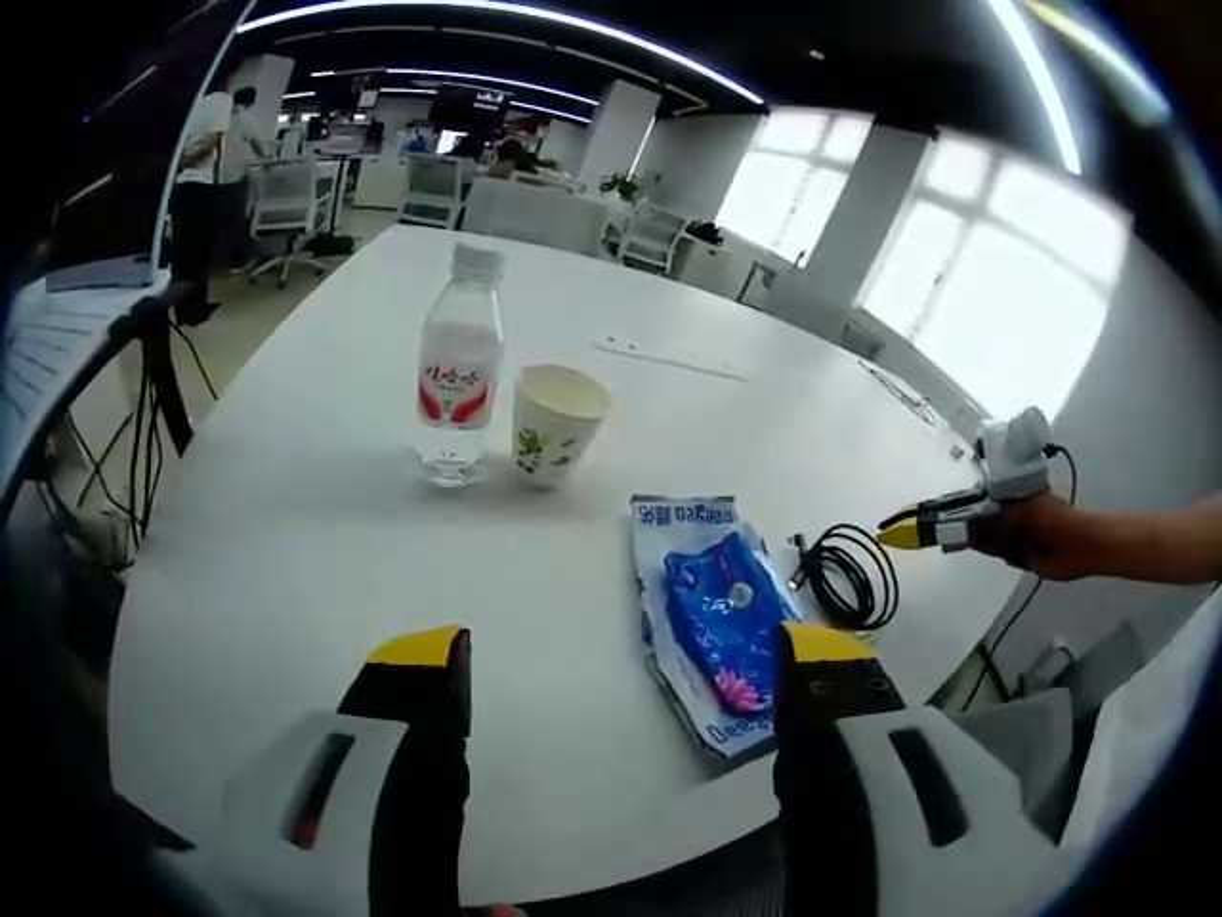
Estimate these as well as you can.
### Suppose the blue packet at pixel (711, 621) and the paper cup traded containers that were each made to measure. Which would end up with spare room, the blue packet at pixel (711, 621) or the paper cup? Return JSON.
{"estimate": "the paper cup"}

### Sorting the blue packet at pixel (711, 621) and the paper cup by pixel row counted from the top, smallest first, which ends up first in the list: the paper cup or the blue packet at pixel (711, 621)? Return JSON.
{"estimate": "the paper cup"}

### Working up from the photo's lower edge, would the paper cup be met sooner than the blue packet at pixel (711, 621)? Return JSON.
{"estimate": "no"}

